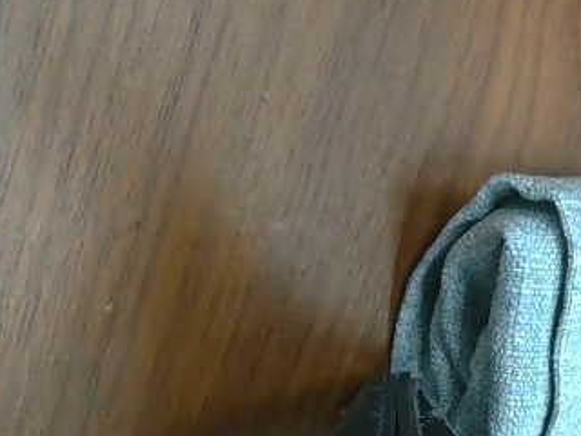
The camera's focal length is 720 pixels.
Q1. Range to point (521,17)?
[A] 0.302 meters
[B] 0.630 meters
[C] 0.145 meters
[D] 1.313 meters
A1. [C] 0.145 meters

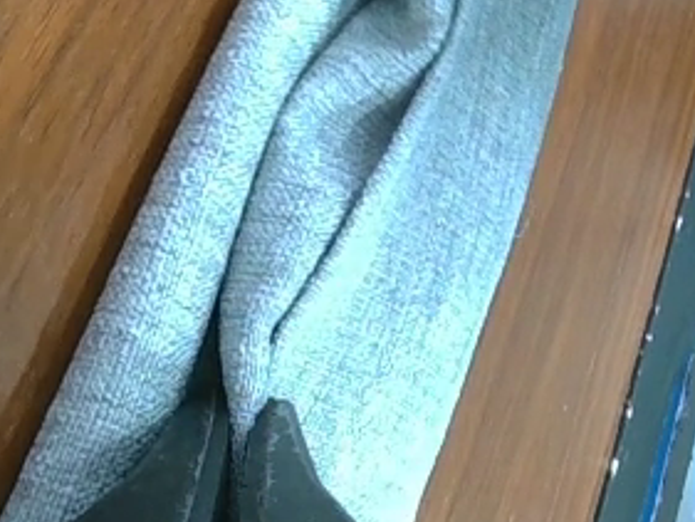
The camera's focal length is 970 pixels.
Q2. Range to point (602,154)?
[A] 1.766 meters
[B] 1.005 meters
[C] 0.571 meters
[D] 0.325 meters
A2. [D] 0.325 meters

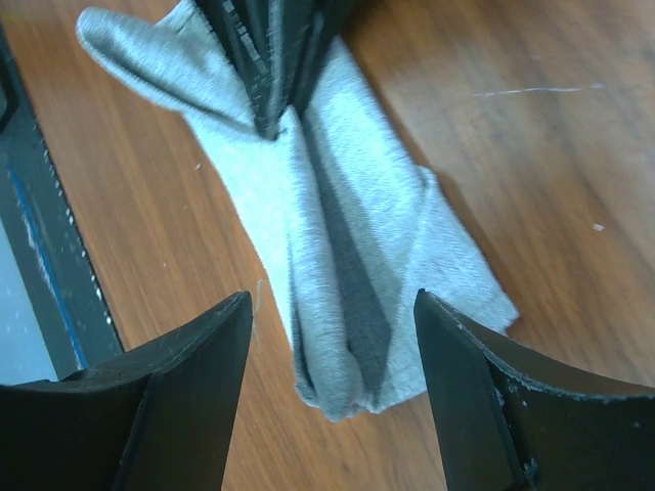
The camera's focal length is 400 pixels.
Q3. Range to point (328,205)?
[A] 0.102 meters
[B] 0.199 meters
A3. [B] 0.199 meters

